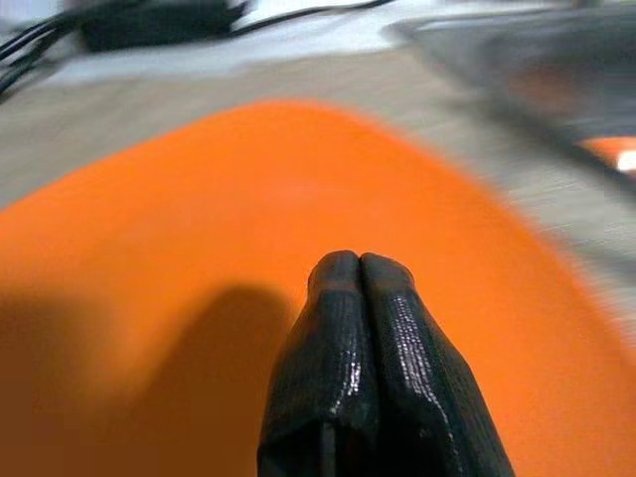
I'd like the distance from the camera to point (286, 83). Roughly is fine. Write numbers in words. eleven inches
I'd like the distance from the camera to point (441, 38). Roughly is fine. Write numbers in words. fifteen inches
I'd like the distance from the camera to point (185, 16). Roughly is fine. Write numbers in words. thirteen inches
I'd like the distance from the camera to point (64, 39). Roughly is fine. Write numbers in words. thirteen inches
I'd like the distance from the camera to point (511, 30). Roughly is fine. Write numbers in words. sixteen inches
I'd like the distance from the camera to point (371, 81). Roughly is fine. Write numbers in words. twelve inches
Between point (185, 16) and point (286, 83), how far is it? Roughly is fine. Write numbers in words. five inches
